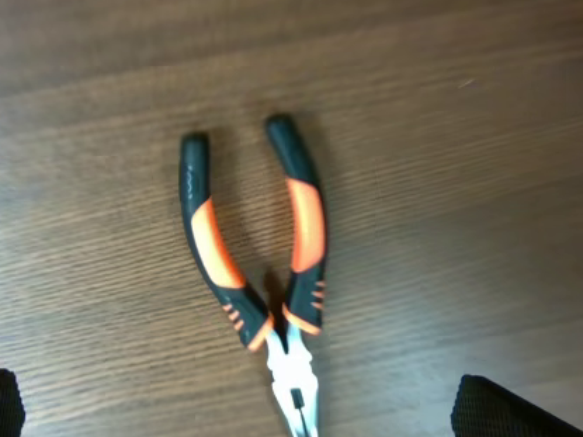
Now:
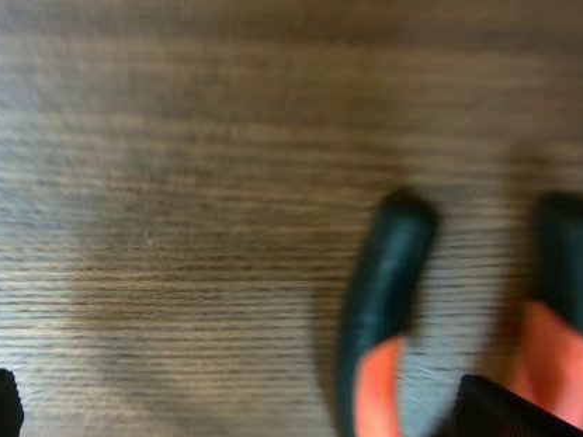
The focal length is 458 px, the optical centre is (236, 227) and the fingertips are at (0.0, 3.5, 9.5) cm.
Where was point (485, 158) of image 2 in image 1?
[233, 107]
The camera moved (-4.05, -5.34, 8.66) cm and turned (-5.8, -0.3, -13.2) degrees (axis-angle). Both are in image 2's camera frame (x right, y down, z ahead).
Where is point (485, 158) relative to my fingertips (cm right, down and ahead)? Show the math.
Match in image 1: (233, 107)
Lens distortion: small
With the camera's turn undone = (233, 107) rotated by (5.8, 0.3, 13.2) degrees = (269, 59)
Parallax in x = 269 - 485 = -216 px
Pixels from centre = 269 - 236 = 33 px
Depth = (focal length · move right - pixels from centre · move ahead) / parallax = (458 · (-4.05) - 33 · 8.66) / (-216) = (-1854.9 - 285.78) / (-216) = -2140.68 / (-216) = 9.9 cm
Right of the camera = (x - centre x) · depth / focal length = (485 - 236) · 9.9 / 458 = 5.4 cm
Down from the camera = (y - centre y) · depth / focal length = (158 - 227) · 9.9 / 458 = -1.5 cm
Offset = (right, down, depth) - fingertips = (5.4, -1.5, 9.9) - (0.0, 3.5, 9.5) = (5.4, -5.0, 0.4) cm
Between the fingers? no
